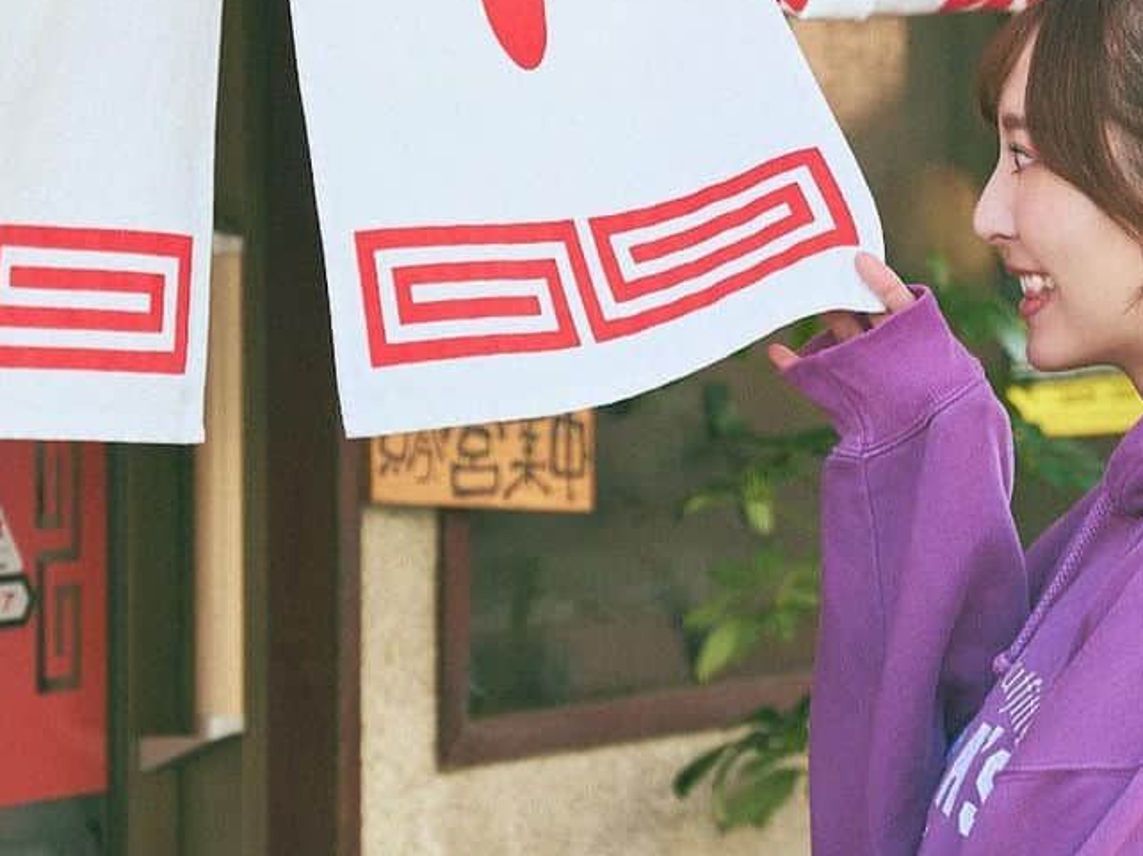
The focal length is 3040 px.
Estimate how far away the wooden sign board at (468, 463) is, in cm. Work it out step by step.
Endpoints: (366, 464), (595, 464)
Actual size ≈ 27.4 cm
Size in the image = 595 - 366 = 229 px
Distance = focal length × actual size / size in the image = 3040 × 27.4 / 229 = 363.7 cm
